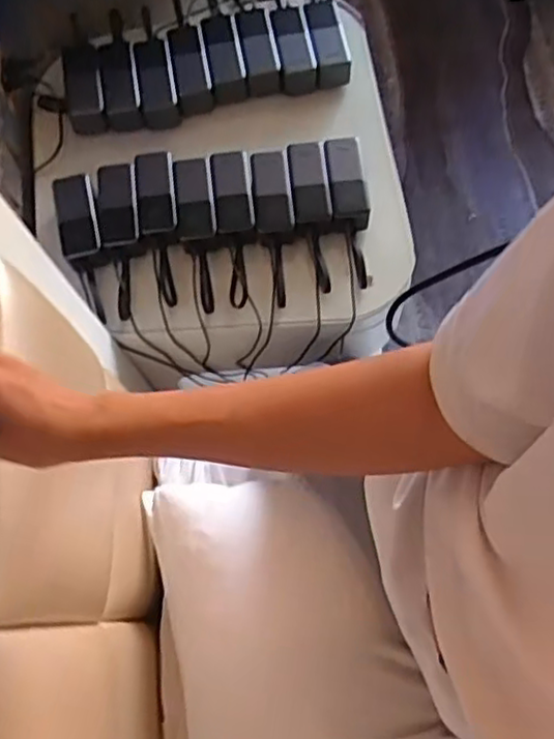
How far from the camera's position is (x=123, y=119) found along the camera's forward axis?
1047 millimetres

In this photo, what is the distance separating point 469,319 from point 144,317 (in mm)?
638

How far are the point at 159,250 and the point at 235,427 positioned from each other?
570mm

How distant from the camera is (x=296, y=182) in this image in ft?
3.18

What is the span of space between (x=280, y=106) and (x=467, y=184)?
2.030 ft

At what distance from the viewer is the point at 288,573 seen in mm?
704

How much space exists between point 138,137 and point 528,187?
2.987ft

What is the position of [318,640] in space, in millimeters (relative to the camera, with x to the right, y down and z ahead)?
(41, 264, 697)

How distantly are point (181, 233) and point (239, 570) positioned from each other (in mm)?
466

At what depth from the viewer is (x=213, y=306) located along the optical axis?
96.5 centimetres

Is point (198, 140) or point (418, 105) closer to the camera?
point (198, 140)

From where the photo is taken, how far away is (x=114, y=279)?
0.97 m

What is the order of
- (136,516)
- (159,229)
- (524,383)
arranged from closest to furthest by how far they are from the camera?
(524,383) → (136,516) → (159,229)

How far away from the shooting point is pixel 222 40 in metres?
1.05

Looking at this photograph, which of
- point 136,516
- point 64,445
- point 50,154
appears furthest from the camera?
point 50,154

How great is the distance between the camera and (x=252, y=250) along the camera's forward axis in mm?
960

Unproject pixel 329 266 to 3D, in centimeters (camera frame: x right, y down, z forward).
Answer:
(7.2, -14.0, 96.2)

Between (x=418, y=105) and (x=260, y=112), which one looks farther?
(x=418, y=105)

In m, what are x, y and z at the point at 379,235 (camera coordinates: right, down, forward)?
(0.142, -0.186, 0.980)

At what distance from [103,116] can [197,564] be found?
65.6 centimetres

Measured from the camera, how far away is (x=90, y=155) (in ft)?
3.51

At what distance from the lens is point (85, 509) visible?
2.779 feet
